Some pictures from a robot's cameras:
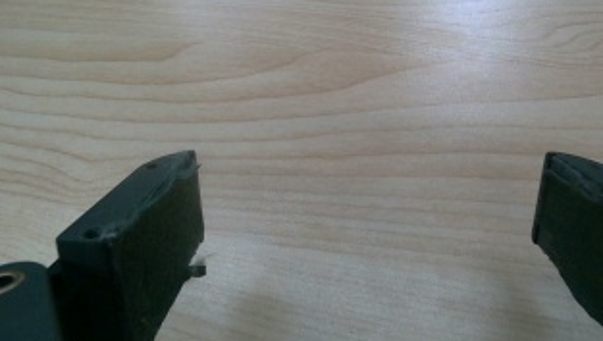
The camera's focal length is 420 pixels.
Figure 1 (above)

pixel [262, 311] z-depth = 11 cm
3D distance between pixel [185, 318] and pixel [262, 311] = 2 cm
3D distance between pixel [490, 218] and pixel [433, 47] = 8 cm
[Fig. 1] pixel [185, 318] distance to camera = 11 cm
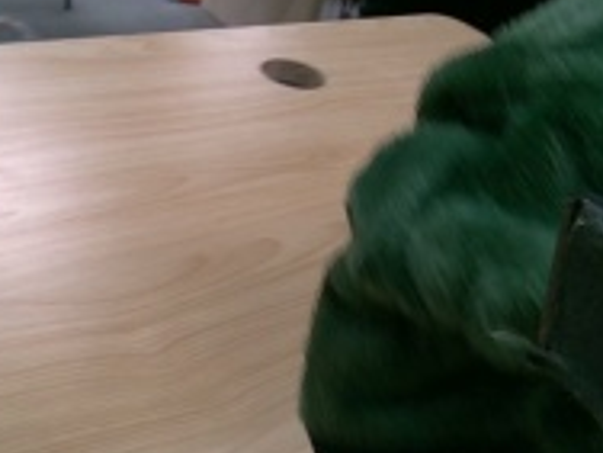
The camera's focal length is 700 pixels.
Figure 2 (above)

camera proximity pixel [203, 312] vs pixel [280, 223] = pixel [203, 312]
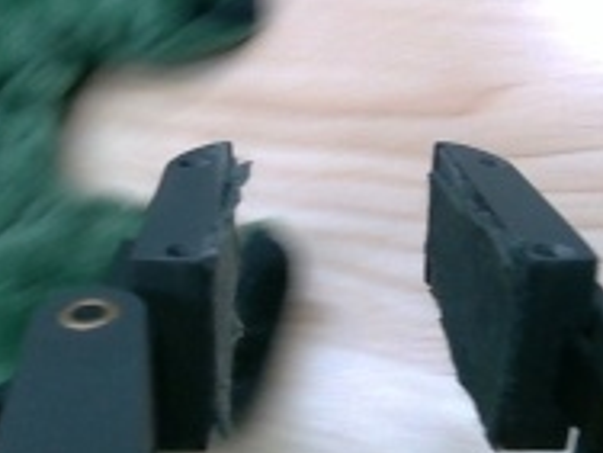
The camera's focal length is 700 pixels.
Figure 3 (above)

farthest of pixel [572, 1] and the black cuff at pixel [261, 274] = pixel [572, 1]
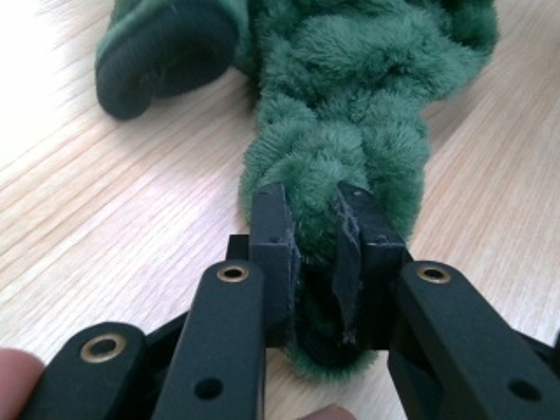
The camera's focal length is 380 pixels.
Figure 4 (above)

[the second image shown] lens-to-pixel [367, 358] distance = 18 cm
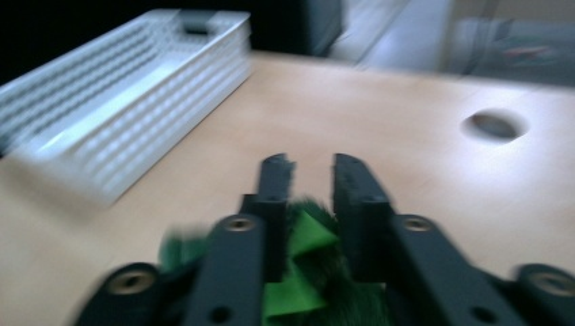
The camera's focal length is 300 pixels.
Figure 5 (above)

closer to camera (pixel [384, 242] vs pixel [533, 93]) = pixel [384, 242]
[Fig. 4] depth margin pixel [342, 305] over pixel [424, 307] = 2 cm
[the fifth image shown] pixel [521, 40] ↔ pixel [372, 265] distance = 193 cm
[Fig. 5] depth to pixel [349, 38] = 172 cm
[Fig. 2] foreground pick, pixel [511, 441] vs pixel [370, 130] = pixel [511, 441]
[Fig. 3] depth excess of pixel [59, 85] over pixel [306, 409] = 6 cm
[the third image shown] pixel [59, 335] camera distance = 7 cm
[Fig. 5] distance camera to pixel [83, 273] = 26 cm
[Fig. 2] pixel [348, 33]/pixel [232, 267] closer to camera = pixel [232, 267]
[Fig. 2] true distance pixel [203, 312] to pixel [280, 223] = 9 cm
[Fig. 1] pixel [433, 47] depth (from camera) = 16 cm
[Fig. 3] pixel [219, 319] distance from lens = 8 cm
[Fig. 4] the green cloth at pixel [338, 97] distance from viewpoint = 12 cm
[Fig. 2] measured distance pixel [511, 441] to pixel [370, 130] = 33 cm
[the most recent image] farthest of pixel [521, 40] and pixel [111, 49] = pixel [521, 40]
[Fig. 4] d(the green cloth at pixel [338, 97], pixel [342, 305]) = 6 cm
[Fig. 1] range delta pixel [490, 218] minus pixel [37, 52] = -8 cm
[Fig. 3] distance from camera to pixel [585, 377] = 7 cm
